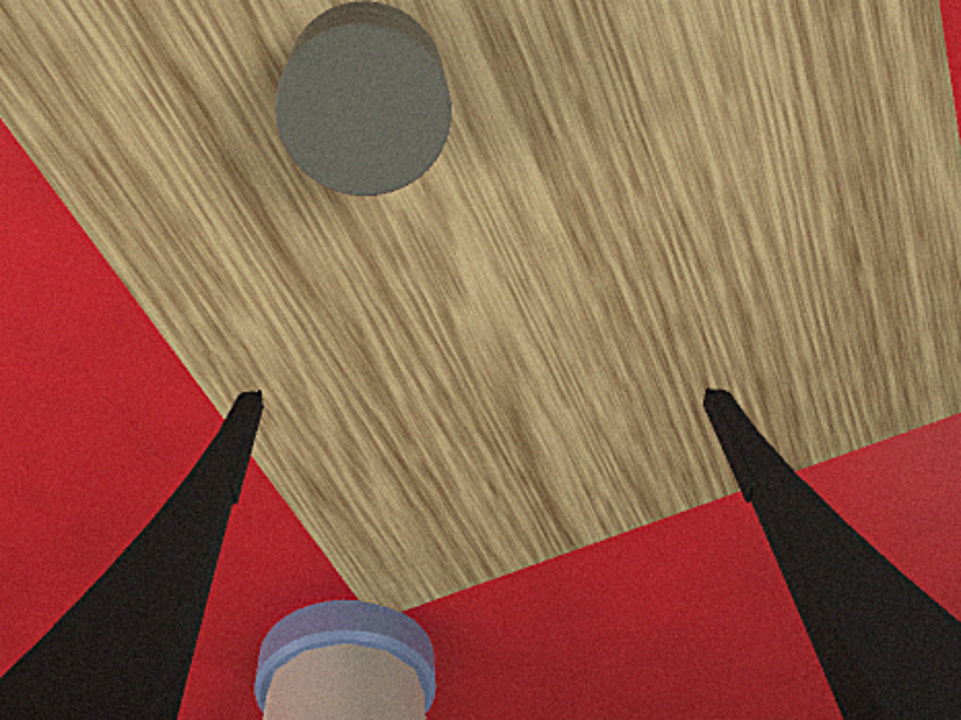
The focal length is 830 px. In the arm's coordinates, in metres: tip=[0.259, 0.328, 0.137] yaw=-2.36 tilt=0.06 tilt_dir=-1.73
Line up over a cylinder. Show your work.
Cylinder: pixel (363, 100)
Going straight down, the gripper lands at: (436, 132)
Gap right in the image ≈ -0.023 m
Gap up in the image ≈ 0.023 m
Image right, in the arm's axes = (cos(yaw), sin(yaw)) = (cos(-2.36), sin(-2.36)) = (-0.710, -0.704)
Image up, in the arm's axes = (-sin(yaw), cos(yaw)) = (0.704, -0.710)
Move = gap right * image right + gap up * image up = -0.023 * (-0.710, -0.704) + 0.023 * (0.704, -0.710) = (0.033, 0.000) m
Target = tip + move = (0.259, 0.328) + (0.033, 0.000) = (0.292, 0.328) m
Distance to move = sqrt(0.033^2 + 0.000^2) = 0.033 m
Lined up before the move (within 0.02 m)? 0.033 >= 0.02, so no
